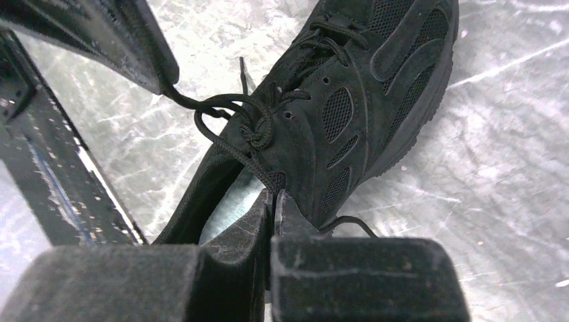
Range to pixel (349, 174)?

18.0 centimetres.

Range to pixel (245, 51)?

27.0 centimetres.

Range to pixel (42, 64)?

36.0 centimetres.

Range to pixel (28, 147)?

36.7 centimetres.

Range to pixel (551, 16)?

19.6 centimetres.

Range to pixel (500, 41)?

20.6 centimetres.

